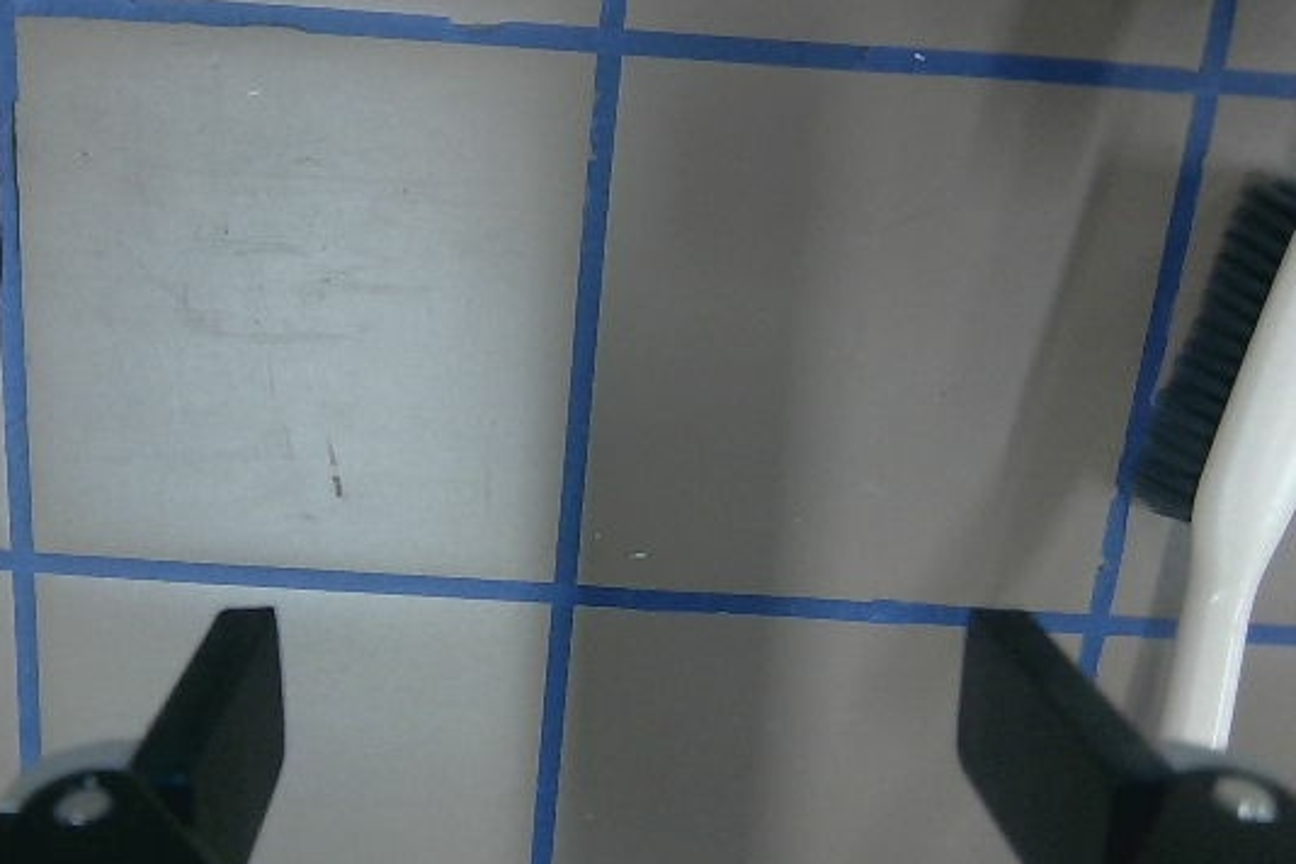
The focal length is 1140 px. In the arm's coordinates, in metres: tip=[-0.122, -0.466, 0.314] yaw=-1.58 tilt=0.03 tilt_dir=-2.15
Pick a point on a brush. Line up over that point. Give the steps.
Brush: pixel (1217, 457)
Going straight down, the gripper lands at: (565, 288)
Offset right in the image ≈ 0.245 m
Offset up in the image ≈ -0.061 m
Image right, in the arm's axes = (cos(yaw), sin(yaw)) = (cos(-1.58), sin(-1.58)) = (-0.009, -1.000)
Image up, in the arm's axes = (-sin(yaw), cos(yaw)) = (1.000, -0.009)
Move = offset right × image right + offset up × image up = 0.245 × (-0.009, -1.000) + (-0.061) × (1.000, -0.009) = (-0.063, -0.244) m
Goal = tip + move = (-0.122, -0.466) + (-0.063, -0.244) = (-0.185, -0.710) m
Distance to move = √((-0.063)² + (-0.244)²) = 0.252 m
Lined up already (within 0.02 m)? 0.252 ≥ 0.02, so no
